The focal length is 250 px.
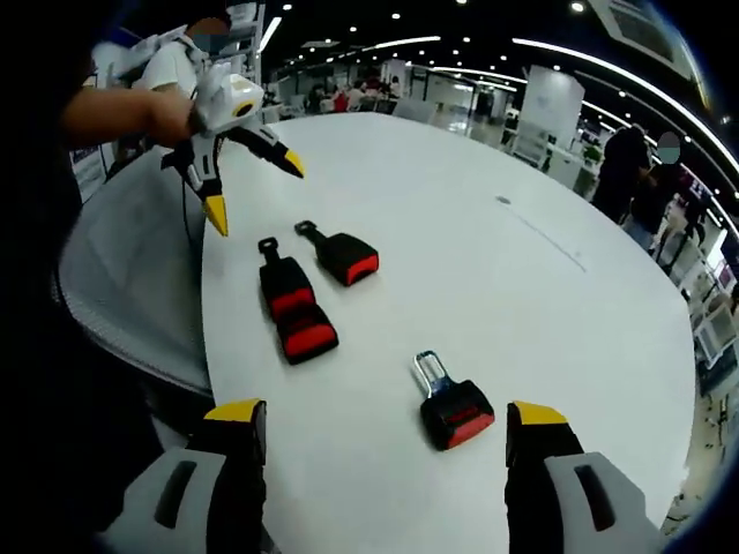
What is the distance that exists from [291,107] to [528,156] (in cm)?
430.5

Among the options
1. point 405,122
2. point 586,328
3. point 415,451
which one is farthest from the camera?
point 405,122

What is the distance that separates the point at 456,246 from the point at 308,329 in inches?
9.85

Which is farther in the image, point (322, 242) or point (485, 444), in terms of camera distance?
point (322, 242)

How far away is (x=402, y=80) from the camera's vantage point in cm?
362.4

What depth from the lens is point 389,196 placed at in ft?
1.480

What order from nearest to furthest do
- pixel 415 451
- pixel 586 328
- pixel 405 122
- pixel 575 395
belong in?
1. pixel 415 451
2. pixel 575 395
3. pixel 586 328
4. pixel 405 122

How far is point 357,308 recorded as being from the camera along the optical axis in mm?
265

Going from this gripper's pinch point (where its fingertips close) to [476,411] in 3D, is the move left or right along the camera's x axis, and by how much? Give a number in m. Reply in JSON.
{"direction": "right", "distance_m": 0.075}

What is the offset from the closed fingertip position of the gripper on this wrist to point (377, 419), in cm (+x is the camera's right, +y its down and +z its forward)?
(-0.5, 5.0, 6.0)

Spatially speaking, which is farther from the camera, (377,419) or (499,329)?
(499,329)

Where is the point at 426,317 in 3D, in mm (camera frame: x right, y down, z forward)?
(53, 33, 260)

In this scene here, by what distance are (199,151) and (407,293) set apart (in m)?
0.311

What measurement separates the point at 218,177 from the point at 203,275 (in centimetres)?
14.1

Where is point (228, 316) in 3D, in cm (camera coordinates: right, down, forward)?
(-17.2, 3.4, 24.4)

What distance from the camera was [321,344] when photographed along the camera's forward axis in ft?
0.701

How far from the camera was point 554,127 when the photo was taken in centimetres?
224.6

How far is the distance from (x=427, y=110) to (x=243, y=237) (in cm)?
158.7

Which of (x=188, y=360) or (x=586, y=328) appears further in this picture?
(x=586, y=328)

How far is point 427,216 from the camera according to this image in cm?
40.7

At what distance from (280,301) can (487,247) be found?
311mm

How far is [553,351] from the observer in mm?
232

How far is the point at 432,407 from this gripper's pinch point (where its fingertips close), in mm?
70

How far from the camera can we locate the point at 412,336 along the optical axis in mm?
244

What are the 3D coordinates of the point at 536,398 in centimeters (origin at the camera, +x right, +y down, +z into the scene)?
(16.3, 11.5, 19.4)

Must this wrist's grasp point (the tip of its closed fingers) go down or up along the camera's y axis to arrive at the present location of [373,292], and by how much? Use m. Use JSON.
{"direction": "up", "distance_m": 0.055}

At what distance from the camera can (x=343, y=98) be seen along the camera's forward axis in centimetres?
359.4
